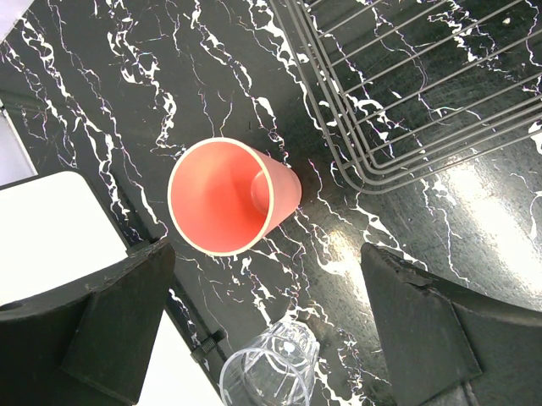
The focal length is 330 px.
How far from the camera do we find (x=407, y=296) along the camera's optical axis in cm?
10.1

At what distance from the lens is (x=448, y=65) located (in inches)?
11.61

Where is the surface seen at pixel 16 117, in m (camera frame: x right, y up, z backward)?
(-0.389, 0.134, -0.496)

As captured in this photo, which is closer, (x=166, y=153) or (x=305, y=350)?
(x=305, y=350)

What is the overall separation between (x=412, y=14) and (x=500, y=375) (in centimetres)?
33.0

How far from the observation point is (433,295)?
0.286 feet

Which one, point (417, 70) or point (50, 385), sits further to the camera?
point (417, 70)

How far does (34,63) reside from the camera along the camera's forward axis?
474 mm

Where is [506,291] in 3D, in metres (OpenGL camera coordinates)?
(0.210, -0.077, -0.293)

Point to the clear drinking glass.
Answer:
(267,372)

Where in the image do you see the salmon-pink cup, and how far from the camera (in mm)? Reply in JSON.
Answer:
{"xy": [229, 196], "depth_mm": 333}

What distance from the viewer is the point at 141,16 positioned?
1.326 feet

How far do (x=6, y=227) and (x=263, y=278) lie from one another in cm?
28.9

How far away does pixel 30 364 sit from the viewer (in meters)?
0.061

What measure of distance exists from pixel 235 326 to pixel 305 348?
97mm

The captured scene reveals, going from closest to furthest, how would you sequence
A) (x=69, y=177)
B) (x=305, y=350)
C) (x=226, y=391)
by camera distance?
(x=226, y=391), (x=305, y=350), (x=69, y=177)

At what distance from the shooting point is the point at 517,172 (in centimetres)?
28.3

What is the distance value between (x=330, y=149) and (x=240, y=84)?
0.411 feet

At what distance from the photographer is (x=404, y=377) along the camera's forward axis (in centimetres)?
10.3
